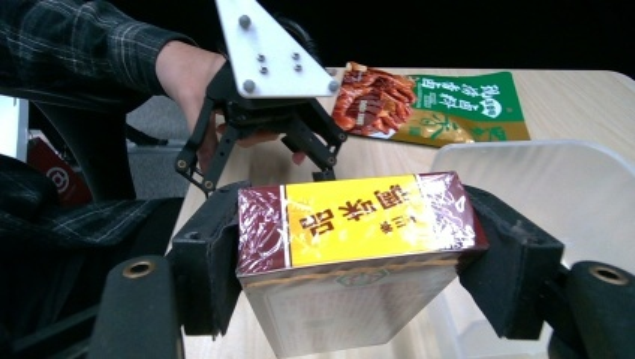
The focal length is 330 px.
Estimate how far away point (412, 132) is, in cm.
38.2
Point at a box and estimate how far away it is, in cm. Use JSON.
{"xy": [355, 247], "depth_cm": 7.2}
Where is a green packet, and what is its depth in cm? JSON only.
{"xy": [430, 109], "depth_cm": 40.3}
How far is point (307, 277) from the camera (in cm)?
7.5
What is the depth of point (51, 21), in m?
0.298
